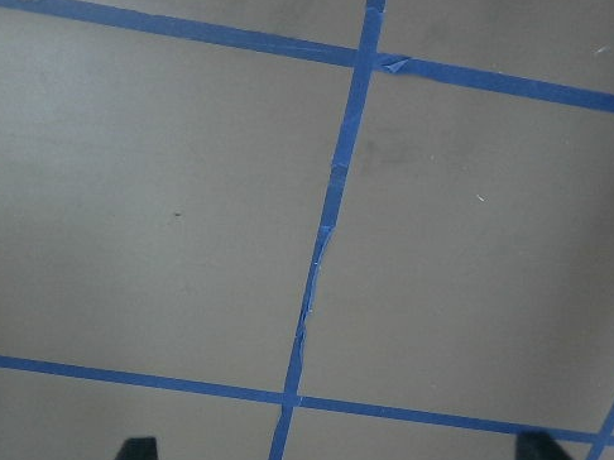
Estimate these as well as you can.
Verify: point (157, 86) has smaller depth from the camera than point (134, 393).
yep
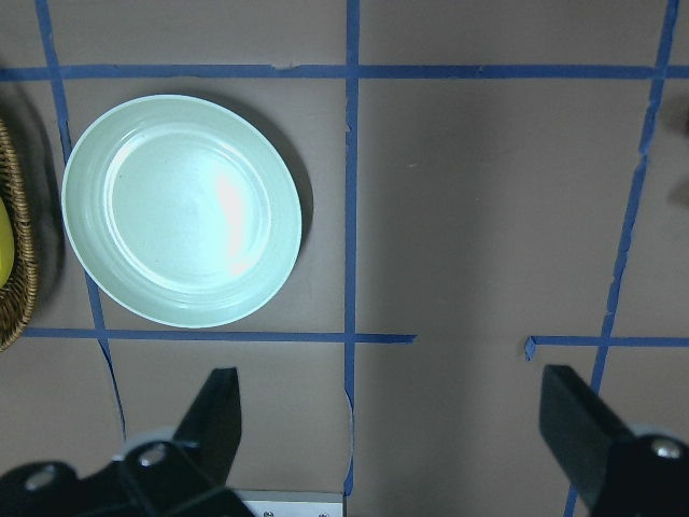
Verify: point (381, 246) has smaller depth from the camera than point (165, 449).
nope
